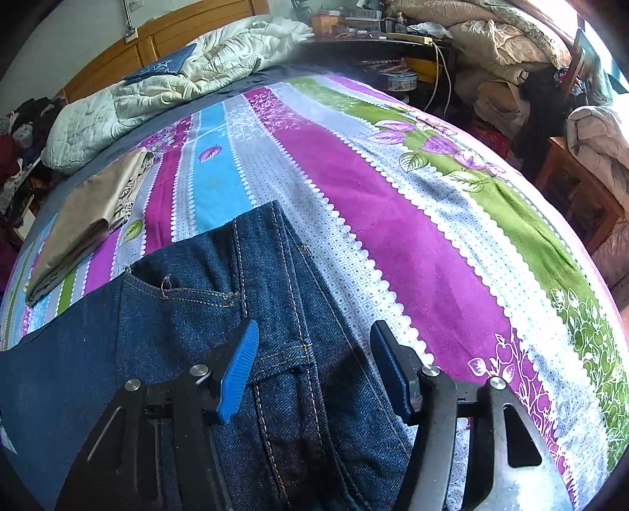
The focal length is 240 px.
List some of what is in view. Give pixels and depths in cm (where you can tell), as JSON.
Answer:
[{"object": "wooden headboard", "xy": [130, 55]}, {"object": "folded tan garment", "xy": [83, 224]}, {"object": "cluttered side table", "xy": [393, 47]}, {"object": "white quilt", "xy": [165, 90], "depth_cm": 62.3}]

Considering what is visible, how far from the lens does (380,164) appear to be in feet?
0.660

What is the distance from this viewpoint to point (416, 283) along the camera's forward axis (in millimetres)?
131

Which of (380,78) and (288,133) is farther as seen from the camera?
(380,78)

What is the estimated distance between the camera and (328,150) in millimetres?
230

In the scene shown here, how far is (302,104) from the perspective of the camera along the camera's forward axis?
13.91 inches

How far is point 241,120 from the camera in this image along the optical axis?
14.16 inches

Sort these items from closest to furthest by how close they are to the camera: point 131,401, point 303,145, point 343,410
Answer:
point 131,401 → point 343,410 → point 303,145

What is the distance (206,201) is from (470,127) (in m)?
1.174

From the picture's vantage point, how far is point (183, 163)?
30.1 centimetres

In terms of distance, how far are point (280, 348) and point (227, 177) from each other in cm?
19.8

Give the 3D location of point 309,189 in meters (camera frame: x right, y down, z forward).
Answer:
(-0.003, -0.061, 0.198)

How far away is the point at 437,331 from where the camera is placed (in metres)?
0.114

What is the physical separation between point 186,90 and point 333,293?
94.8 centimetres

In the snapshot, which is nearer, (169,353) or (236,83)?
(169,353)

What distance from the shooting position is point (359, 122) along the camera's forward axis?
0.867ft

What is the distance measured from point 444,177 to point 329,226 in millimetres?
112

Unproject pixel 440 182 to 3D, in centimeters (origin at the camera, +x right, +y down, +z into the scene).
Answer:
(10.6, -6.6, 17.4)
